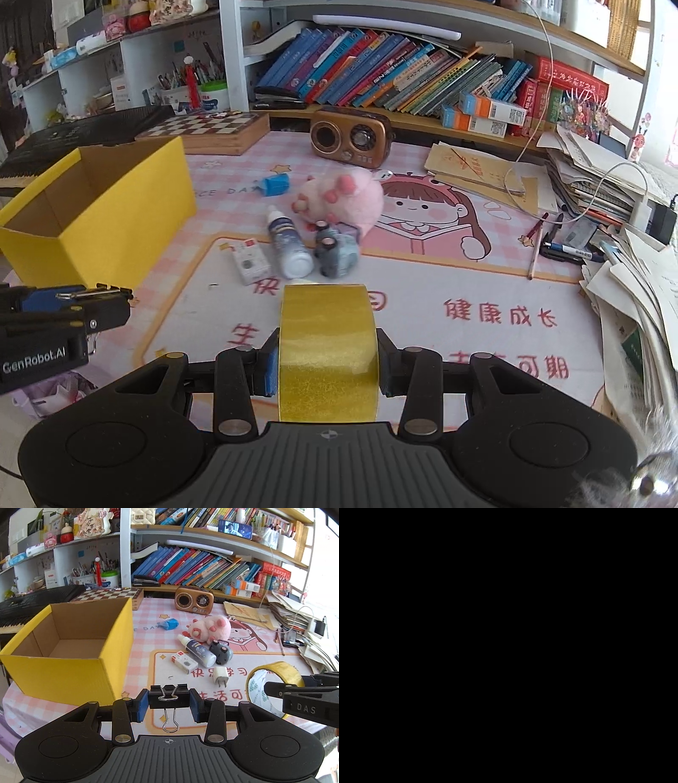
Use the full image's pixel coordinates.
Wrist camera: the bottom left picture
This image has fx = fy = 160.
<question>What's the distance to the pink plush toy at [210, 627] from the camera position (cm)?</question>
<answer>About 38.2 centimeters from the camera.</answer>
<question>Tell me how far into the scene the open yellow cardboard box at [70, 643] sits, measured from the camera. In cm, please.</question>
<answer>Estimated at 38.1 centimeters.</answer>
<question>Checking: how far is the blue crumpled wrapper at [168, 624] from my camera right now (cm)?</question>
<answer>About 45.2 centimeters from the camera.</answer>
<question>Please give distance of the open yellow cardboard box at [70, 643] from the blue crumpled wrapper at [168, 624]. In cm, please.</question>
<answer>They're about 29.1 centimeters apart.</answer>
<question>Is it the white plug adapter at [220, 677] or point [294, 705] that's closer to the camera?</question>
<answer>The nearer one is point [294, 705].</answer>
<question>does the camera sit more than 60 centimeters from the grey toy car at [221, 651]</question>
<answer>Nope.</answer>
